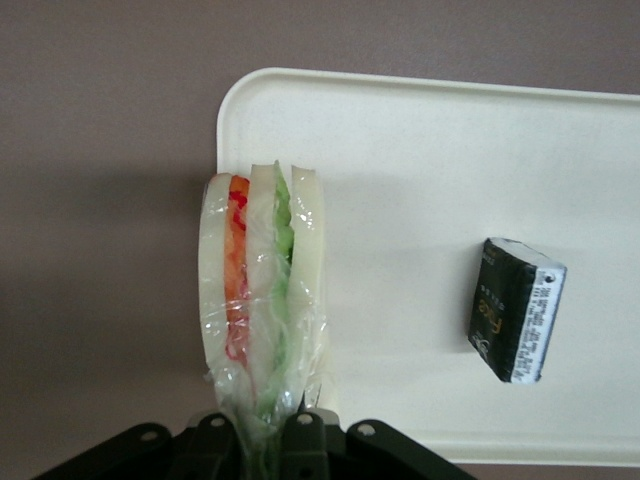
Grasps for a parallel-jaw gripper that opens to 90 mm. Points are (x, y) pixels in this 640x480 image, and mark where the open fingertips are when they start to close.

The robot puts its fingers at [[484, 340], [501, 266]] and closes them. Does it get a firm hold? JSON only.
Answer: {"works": false, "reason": "too_narrow"}

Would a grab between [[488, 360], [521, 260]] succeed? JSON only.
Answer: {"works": false, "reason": "finger_hits_object"}

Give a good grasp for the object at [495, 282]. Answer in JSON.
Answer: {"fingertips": [[468, 359], [546, 243]]}

